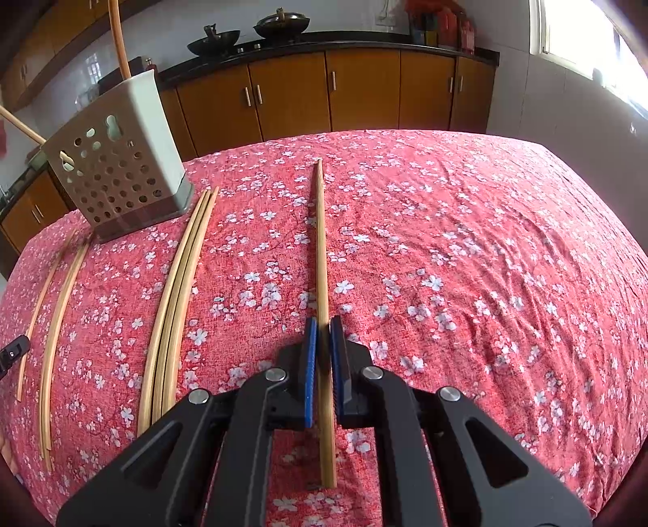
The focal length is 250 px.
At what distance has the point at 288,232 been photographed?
0.598ft

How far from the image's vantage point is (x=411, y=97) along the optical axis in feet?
3.746

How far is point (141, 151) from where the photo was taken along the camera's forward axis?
0.501ft

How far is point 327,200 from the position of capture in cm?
20.5

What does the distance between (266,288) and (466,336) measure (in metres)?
0.120

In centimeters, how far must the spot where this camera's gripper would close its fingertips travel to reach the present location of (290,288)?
3.6

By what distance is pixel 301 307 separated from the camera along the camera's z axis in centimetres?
14.0

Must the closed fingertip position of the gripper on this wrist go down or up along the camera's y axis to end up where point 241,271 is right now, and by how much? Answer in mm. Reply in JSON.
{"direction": "up", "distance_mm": 31}

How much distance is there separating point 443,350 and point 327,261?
0.089 m

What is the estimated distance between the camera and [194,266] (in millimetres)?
162

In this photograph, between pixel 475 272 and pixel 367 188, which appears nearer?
pixel 475 272

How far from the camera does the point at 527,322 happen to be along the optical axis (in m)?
0.116

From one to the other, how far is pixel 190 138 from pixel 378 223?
4.351 ft

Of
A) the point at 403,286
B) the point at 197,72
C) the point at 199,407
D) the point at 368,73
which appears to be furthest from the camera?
the point at 368,73

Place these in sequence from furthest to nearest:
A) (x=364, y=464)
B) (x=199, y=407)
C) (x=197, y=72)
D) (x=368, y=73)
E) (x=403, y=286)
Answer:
(x=368, y=73), (x=197, y=72), (x=403, y=286), (x=364, y=464), (x=199, y=407)

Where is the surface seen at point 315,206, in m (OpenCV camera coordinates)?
(-0.006, -0.047, 0.201)

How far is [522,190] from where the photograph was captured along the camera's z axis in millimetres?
212

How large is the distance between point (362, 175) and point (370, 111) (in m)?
1.248

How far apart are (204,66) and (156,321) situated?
127.2cm

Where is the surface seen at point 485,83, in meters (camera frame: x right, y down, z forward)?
(1.067, -1.182, 1.051)

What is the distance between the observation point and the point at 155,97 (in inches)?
5.74

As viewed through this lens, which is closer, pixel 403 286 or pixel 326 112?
pixel 403 286

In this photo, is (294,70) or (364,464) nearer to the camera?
(364,464)

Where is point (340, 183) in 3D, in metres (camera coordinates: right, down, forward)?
(0.016, -0.074, 0.222)

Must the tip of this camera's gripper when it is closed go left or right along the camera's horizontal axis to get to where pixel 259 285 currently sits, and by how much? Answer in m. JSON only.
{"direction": "left", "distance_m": 0.040}

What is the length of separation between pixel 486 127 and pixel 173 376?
6.681 feet

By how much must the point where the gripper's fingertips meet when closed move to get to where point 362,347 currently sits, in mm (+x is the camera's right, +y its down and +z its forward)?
(15, -3, -34)
